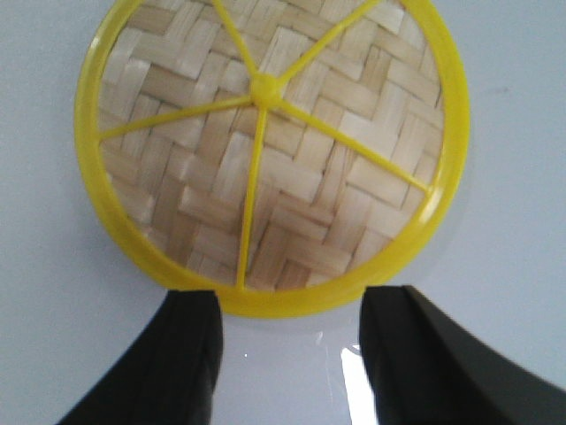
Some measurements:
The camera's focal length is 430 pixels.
Report the depth value at the point at column 213, row 76. Use a full sentence.

The distance between the lens and the point at column 213, row 76 is 22.9cm.

Report the depth value at the point at column 363, row 103. Use a full sentence.

The distance between the lens and the point at column 363, row 103 is 22.9cm.

Report the depth value at the point at column 157, row 406. Use a full sentence.

The distance between the lens and the point at column 157, row 406 is 7.1cm.

Report the depth value at the point at column 251, row 114. Use a full sentence.

The distance between the lens and the point at column 251, row 114 is 22.3cm.

